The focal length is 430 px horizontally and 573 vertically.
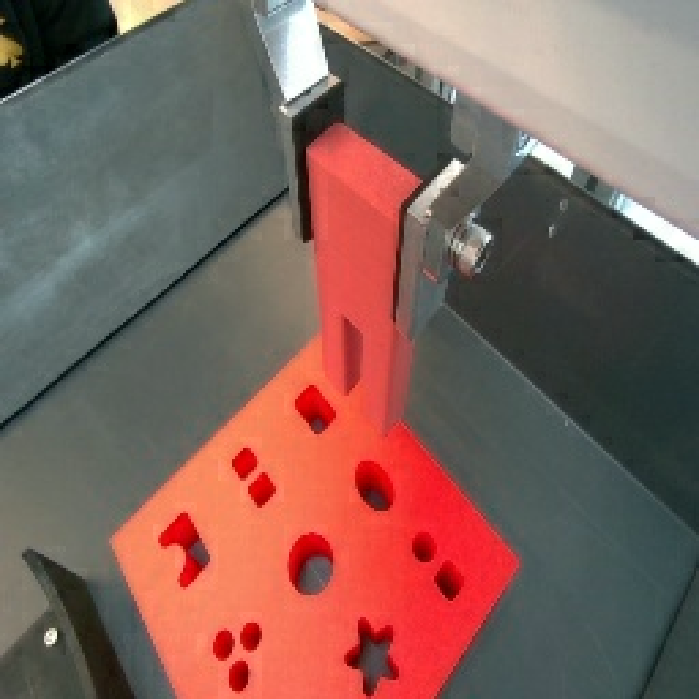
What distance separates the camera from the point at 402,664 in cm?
29.2

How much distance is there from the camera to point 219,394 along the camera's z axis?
0.449 metres

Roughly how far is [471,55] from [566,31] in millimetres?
17

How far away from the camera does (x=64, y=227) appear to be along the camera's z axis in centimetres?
46.5

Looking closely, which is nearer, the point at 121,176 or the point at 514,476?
the point at 514,476

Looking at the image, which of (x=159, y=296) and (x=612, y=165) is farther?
(x=159, y=296)

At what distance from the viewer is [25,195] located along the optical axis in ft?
1.479

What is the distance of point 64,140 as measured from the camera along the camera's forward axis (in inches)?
18.32

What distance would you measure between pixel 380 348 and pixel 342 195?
0.045m

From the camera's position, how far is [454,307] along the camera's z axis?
0.479 meters

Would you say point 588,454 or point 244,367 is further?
point 244,367

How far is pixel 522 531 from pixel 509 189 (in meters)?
0.229

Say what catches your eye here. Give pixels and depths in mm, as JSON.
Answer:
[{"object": "block", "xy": [301, 550], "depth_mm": 343}, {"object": "peg", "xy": [356, 277], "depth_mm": 142}]

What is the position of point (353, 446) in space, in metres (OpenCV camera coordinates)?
(0.010, 0.062, 0.364)

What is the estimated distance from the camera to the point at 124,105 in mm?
491

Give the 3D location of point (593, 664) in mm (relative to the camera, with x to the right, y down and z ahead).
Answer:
(197, 185, 329)

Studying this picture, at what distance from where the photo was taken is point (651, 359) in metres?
0.341

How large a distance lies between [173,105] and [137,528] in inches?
14.78
